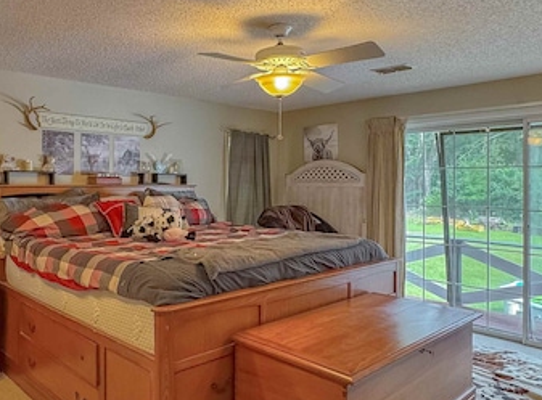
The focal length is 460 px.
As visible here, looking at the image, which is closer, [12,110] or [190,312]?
[190,312]

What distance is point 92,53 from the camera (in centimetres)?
319

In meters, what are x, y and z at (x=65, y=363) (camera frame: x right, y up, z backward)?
(-1.19, -0.95, -2.44)

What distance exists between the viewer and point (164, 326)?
181cm

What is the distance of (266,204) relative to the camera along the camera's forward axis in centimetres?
586

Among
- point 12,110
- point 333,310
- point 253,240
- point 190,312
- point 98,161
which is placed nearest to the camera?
point 190,312

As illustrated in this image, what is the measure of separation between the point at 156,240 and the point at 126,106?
1.88 meters

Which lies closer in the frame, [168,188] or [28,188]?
[28,188]

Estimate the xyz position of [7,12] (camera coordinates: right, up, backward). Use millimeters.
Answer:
(-1485, 1060, -2349)

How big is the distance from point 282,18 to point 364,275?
64.7 inches

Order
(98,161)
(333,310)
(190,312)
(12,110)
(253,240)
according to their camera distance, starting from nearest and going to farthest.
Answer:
(190,312) → (333,310) → (253,240) → (12,110) → (98,161)

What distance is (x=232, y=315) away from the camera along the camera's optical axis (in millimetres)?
2108

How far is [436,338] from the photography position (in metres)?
2.25

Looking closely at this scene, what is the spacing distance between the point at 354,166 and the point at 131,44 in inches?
123

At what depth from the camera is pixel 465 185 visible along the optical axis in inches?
195

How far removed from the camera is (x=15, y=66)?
3405 mm

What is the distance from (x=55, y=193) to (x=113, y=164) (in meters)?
0.76

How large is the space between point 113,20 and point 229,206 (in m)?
3.10

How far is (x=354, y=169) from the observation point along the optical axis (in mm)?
5402

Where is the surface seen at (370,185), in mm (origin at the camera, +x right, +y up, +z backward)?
(1027, 153, -5239)

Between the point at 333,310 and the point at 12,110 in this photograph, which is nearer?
the point at 333,310

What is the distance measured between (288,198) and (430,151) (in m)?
1.76

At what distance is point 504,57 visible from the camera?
3813mm
